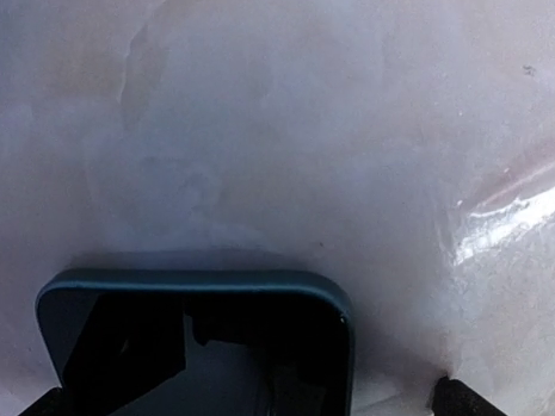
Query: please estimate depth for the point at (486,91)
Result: I'd say 7.4 cm.
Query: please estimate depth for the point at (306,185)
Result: I'd say 8.1 cm.
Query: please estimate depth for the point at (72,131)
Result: I'd say 7.8 cm.
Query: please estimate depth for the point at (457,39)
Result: I'd say 7.1 cm.
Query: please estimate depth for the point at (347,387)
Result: I'd say 9.0 cm.
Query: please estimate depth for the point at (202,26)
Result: I'd say 7.2 cm.
